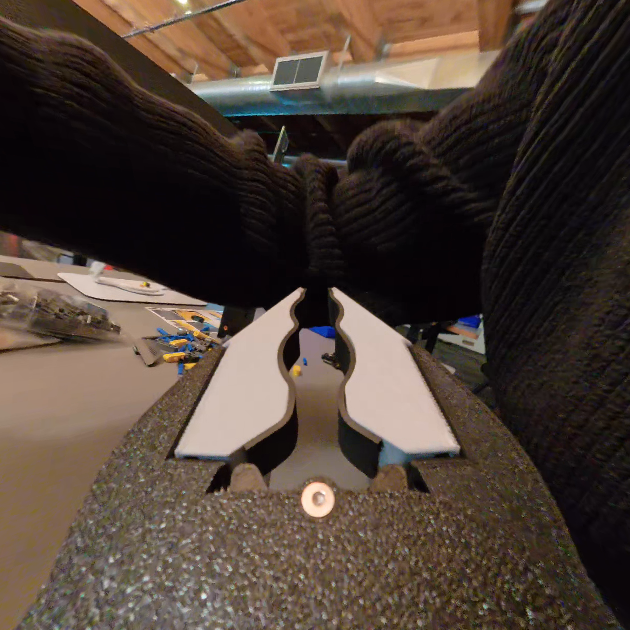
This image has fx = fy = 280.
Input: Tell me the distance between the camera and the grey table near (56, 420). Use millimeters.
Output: About 196 millimeters
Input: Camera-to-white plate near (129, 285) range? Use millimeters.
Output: About 567 millimeters
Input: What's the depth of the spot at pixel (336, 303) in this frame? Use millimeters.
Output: About 121 millimeters
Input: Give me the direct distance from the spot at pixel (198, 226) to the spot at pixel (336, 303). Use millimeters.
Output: About 93 millimeters
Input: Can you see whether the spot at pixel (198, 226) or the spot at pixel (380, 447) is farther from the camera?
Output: The spot at pixel (198, 226)
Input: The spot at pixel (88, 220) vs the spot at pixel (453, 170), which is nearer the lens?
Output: The spot at pixel (88, 220)
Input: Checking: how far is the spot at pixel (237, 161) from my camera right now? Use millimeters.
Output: About 164 millimeters
